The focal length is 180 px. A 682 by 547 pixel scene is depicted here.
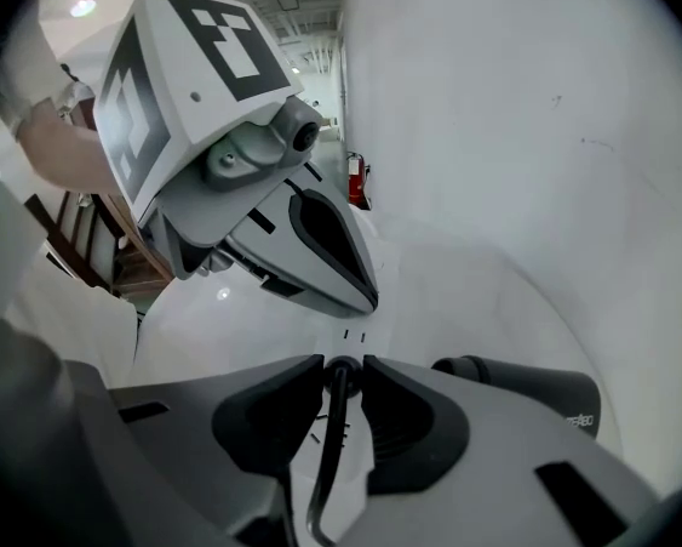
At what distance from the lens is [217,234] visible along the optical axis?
75mm

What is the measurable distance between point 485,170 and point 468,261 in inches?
9.05

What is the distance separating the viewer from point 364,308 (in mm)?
129

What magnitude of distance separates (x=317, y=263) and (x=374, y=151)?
132.9cm

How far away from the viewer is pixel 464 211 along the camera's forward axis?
0.37 m

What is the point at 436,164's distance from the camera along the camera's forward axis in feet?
1.45

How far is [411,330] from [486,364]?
0.08 metres

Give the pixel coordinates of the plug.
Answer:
[337,388]

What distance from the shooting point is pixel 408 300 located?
0.602ft

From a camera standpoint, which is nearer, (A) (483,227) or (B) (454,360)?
(B) (454,360)

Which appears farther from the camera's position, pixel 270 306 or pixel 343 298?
pixel 270 306

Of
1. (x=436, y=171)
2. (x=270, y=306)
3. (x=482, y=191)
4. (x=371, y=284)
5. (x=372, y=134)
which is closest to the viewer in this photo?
(x=371, y=284)

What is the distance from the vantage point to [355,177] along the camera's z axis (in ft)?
5.32

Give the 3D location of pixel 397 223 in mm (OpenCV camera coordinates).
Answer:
(87, -76, 267)

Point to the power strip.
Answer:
(350, 338)

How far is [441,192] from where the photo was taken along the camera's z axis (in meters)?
0.46

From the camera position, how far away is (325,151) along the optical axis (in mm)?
3385

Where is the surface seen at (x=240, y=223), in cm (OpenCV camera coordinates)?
(-5.1, -2.5, 8.5)

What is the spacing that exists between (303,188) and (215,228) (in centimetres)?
6.6
